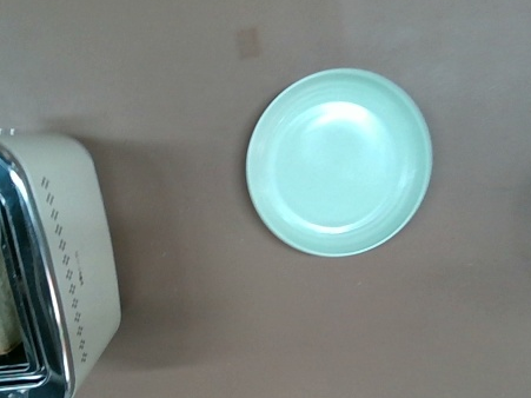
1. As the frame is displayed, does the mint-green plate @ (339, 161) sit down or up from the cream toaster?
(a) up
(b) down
(a)
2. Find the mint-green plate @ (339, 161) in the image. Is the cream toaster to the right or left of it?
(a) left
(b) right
(a)
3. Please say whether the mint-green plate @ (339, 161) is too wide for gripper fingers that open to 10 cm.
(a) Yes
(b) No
(a)
